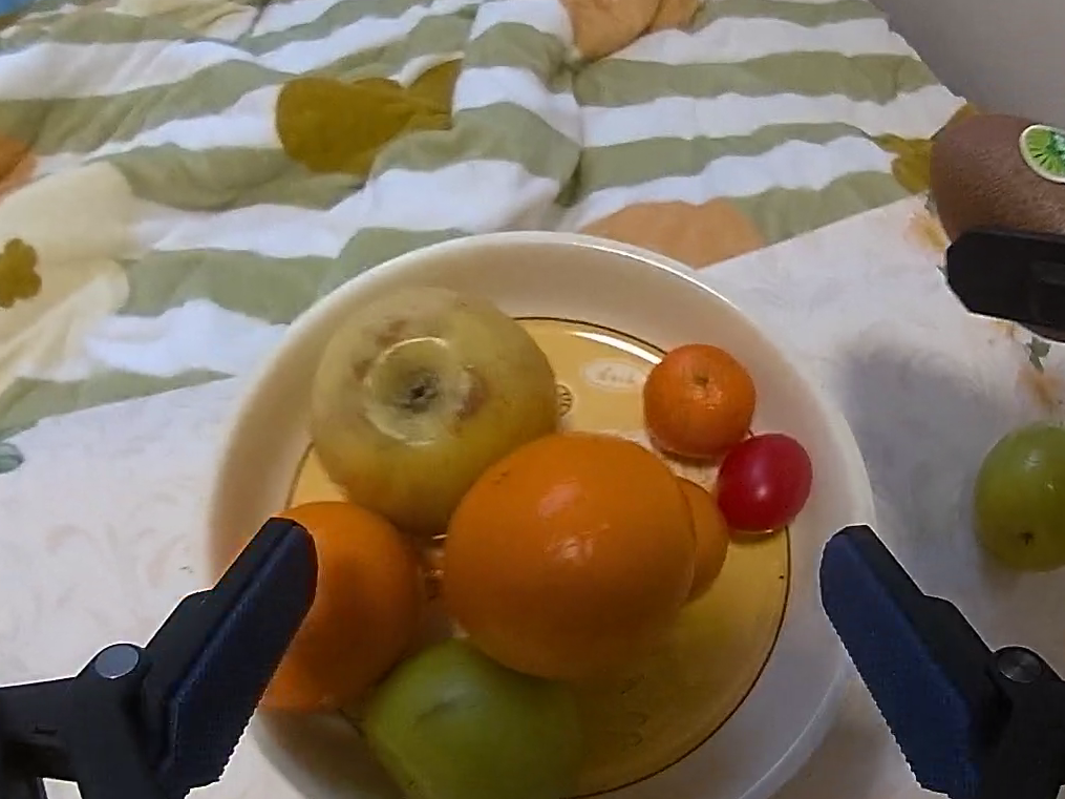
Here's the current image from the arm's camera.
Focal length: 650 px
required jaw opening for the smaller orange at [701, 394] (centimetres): 3.5
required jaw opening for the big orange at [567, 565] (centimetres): 5.5
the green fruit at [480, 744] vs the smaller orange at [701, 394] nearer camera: green fruit
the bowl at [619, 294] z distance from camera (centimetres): 22.9
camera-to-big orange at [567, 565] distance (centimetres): 12.5
